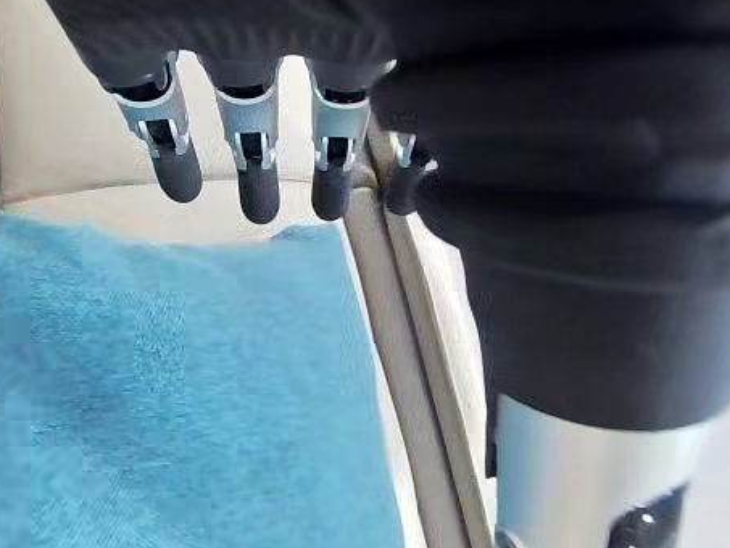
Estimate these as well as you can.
camera range to the surface at (563, 5) ... 4.6 centimetres.
camera range to the surface at (445, 208) ... 6.3 centimetres.
camera range to the surface at (595, 352) ... 5.6 centimetres.
camera range to the surface at (569, 545) ... 6.7 centimetres.
camera range to the surface at (593, 28) ... 4.6 centimetres.
camera range to the surface at (450, 318) ... 45.1 centimetres.
depth to the surface at (421, 128) ... 6.2 centimetres.
